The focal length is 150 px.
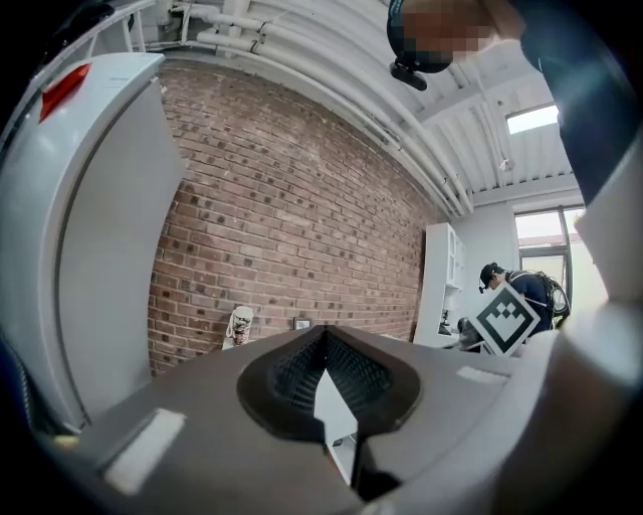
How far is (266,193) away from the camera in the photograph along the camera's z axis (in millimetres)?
753

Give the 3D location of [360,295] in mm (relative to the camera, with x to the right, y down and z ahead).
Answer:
(266, 287, 1058)

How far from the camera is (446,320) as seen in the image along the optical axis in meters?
1.553

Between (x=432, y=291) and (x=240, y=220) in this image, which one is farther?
(x=432, y=291)

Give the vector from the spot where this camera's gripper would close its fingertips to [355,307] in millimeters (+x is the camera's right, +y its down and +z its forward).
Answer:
(218, 314, 921)

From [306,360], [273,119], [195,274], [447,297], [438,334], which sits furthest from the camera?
[447,297]

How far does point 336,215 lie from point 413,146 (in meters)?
1.112

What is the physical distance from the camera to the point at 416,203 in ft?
5.084

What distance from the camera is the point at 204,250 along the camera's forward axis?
0.602 meters

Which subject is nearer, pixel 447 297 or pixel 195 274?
pixel 195 274

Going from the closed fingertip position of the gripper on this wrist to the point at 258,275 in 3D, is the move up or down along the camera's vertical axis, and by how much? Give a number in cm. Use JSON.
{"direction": "down", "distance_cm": 4.6}

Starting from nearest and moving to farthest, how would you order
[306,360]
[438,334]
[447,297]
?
[306,360]
[438,334]
[447,297]

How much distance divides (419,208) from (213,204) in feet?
6.377

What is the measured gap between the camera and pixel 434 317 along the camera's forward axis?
1240 millimetres

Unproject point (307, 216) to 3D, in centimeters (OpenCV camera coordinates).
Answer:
(-8.9, -22.7, 87.1)

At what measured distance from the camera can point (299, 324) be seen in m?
0.801

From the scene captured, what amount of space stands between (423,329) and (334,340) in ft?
5.640

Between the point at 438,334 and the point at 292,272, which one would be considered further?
the point at 438,334

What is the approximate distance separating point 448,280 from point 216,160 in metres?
2.053

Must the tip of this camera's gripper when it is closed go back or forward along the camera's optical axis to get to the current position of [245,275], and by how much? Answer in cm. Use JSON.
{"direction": "forward", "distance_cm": 58.6}

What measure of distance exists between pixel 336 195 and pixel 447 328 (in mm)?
2051

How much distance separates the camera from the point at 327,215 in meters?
0.939

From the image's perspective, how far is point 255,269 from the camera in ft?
2.368

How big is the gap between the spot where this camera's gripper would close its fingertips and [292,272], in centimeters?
73.1

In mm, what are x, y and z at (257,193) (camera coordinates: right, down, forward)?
(-344, -325, 730)

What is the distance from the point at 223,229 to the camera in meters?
0.648

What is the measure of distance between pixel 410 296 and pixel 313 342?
1.635 m
